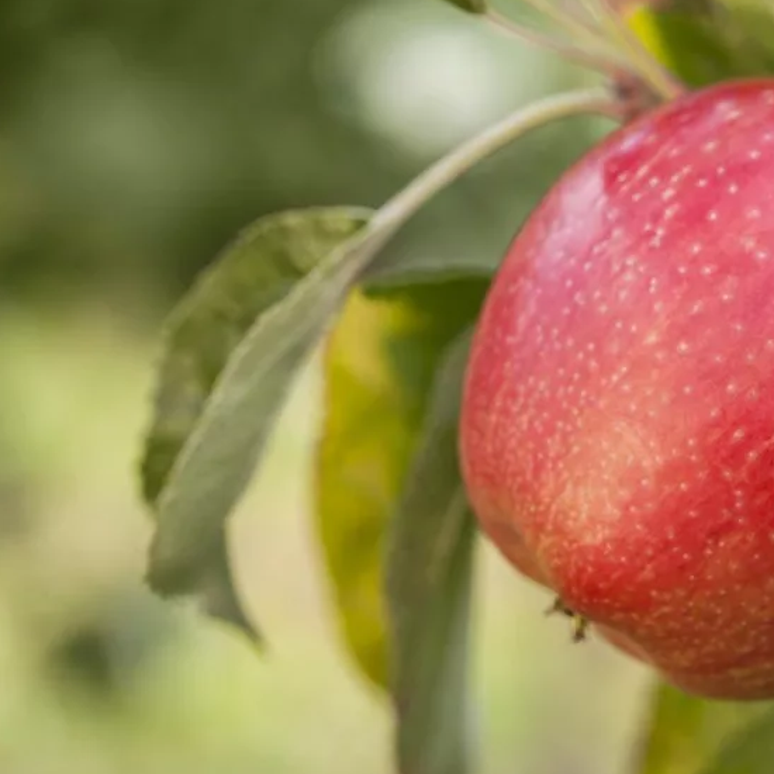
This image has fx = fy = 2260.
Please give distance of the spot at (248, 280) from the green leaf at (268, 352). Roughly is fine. 2 cm
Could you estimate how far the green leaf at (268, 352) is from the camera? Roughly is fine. 27 cm
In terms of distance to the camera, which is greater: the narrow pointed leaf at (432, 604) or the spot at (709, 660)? the narrow pointed leaf at (432, 604)
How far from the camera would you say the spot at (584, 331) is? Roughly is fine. 25 cm
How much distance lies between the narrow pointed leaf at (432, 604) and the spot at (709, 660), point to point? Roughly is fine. 7 cm
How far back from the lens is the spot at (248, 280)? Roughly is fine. 29 cm
